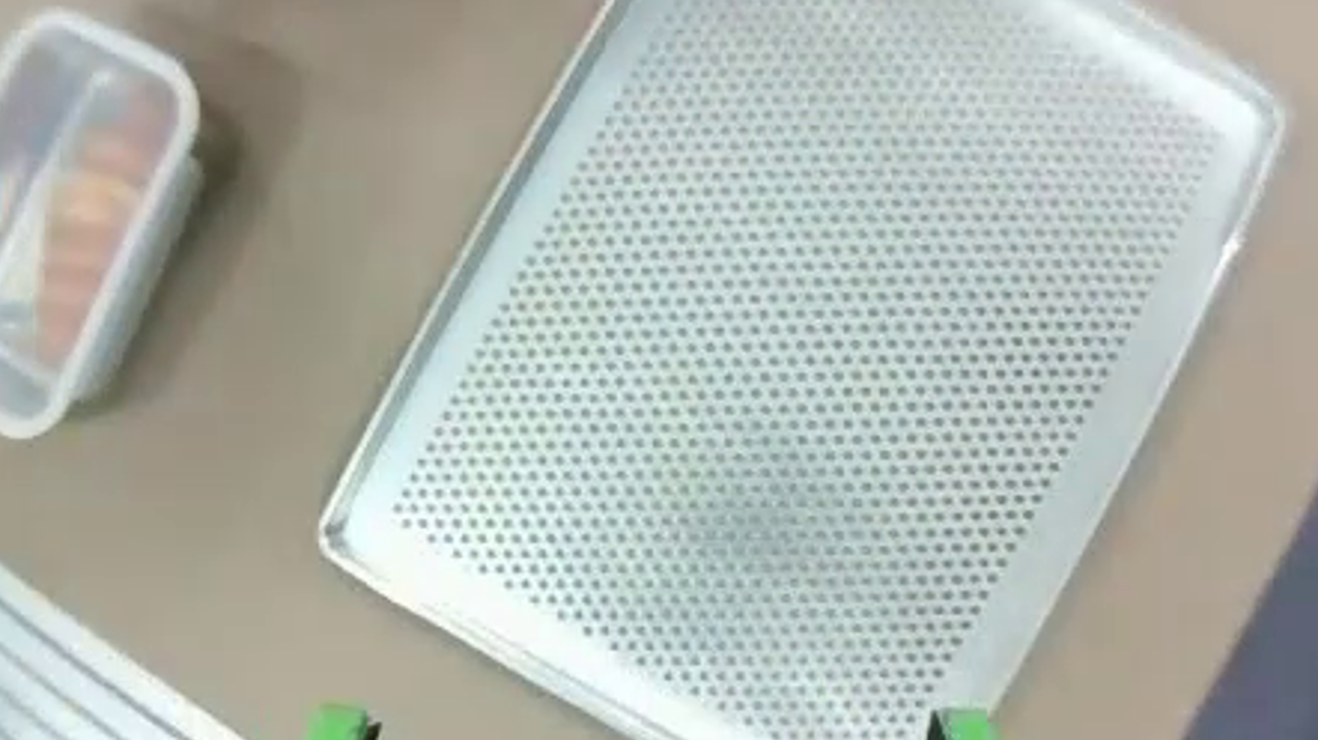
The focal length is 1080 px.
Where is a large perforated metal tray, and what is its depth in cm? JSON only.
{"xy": [749, 443], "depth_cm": 47.5}
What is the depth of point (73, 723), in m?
0.66
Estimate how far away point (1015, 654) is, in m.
0.45
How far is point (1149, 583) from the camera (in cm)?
45.9
